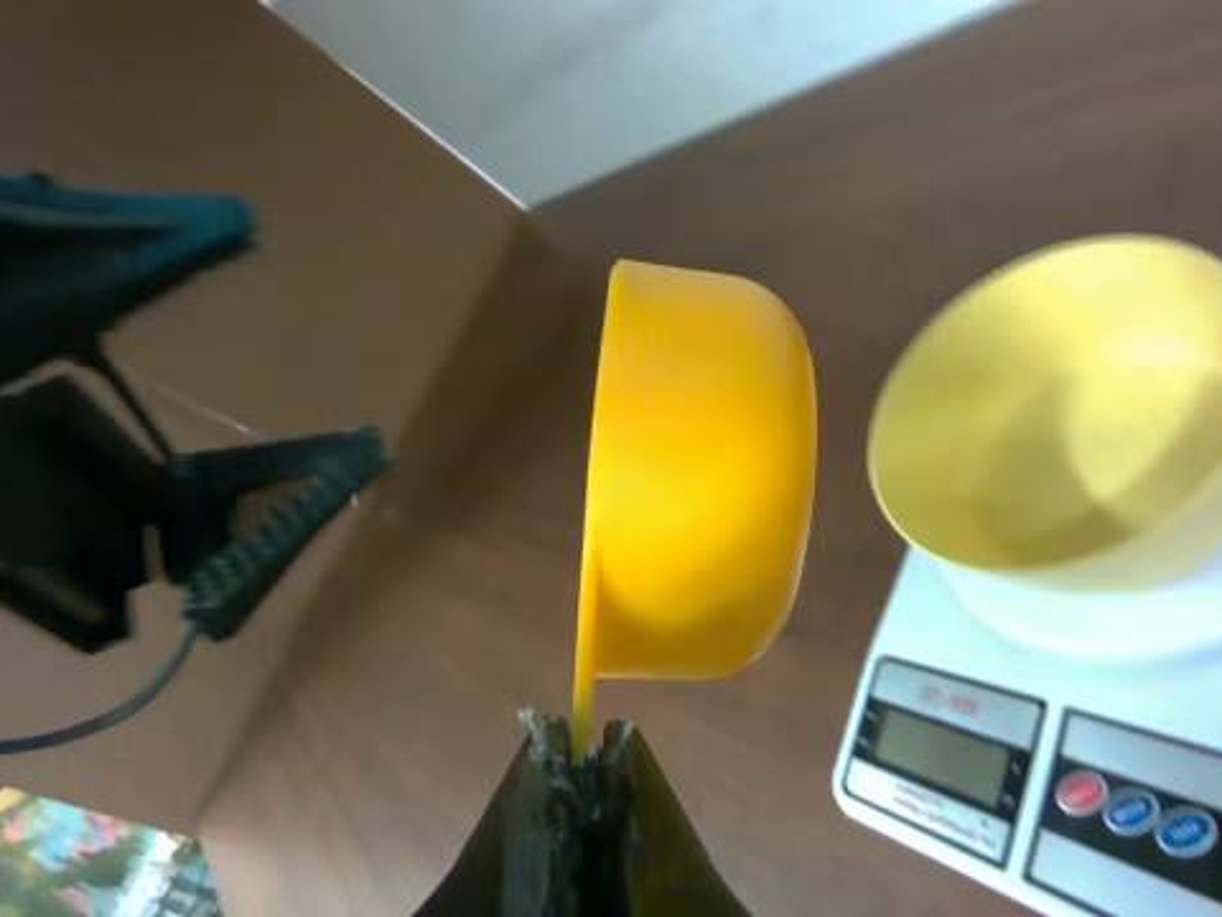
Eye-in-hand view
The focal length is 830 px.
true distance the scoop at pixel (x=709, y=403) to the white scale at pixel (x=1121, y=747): 0.231 meters
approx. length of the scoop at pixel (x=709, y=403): 0.055 meters
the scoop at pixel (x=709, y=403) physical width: 0.029 meters
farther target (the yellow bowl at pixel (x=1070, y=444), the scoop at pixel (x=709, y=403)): the yellow bowl
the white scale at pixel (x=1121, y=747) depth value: 0.251 meters
